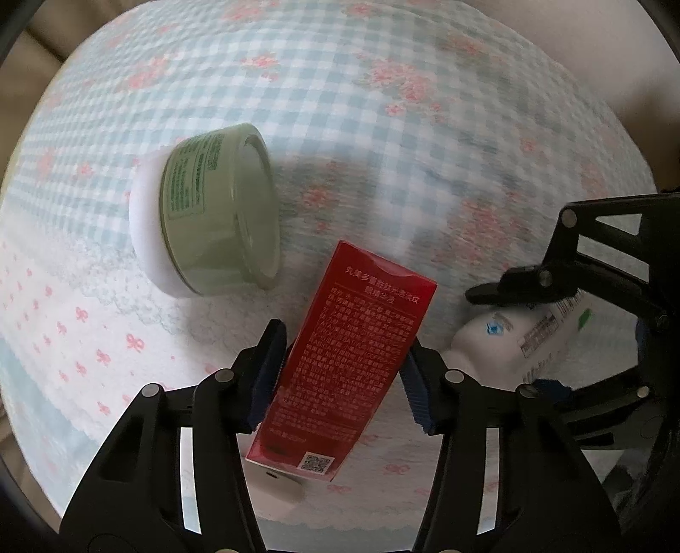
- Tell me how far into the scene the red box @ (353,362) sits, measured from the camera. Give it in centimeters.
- 8.8 cm.
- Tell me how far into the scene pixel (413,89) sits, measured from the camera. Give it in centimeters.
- 12.8 cm.
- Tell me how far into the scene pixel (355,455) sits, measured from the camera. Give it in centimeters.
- 11.4 cm.
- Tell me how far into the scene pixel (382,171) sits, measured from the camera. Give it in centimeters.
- 12.3 cm.
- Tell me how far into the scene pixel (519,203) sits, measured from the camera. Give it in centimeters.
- 12.7 cm.
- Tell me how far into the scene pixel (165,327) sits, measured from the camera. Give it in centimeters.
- 11.3 cm.
